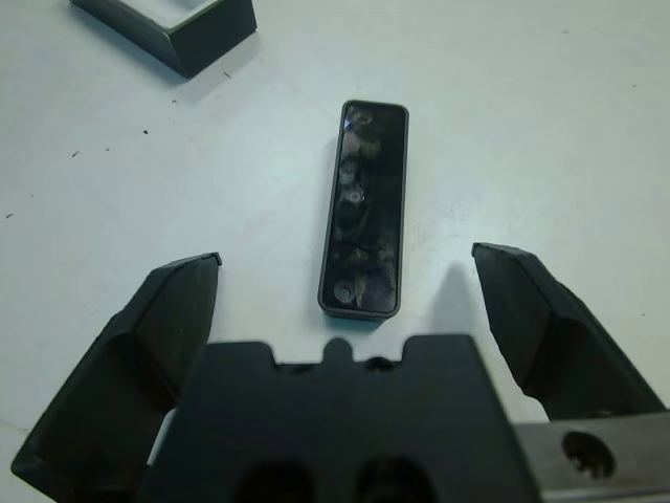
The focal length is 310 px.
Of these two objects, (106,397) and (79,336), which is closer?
(106,397)

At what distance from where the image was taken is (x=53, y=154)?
0.436ft

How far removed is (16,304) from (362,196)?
0.13 meters

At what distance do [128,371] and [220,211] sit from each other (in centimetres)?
7.2

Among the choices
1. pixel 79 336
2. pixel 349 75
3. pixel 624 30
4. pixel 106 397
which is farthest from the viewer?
pixel 624 30

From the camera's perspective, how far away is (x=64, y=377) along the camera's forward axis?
0.340ft

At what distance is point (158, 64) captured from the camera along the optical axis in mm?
151

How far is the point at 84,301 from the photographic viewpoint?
112 mm

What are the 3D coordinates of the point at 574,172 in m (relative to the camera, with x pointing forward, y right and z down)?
(0.141, 0.104, -0.044)

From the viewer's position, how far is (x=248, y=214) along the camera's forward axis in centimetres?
12.7

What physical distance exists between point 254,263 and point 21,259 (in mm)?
90

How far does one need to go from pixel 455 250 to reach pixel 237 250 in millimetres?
88

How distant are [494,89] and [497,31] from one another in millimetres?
44

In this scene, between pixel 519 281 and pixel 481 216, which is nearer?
pixel 519 281

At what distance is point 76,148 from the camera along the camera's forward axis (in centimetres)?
13.4

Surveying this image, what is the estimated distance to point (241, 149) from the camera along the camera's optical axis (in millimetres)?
137

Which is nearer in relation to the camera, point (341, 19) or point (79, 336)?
point (79, 336)

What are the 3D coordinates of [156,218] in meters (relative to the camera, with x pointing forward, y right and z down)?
(0.125, -0.076, -0.020)

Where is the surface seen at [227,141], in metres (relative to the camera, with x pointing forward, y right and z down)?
(0.138, -0.053, -0.056)

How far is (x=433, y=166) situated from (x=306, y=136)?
0.194 ft

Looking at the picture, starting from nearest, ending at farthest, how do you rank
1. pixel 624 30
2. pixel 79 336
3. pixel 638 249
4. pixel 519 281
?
pixel 519 281 → pixel 79 336 → pixel 638 249 → pixel 624 30

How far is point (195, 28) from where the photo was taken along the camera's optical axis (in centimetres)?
13.6

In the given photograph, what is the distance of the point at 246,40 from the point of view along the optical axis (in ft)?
0.52
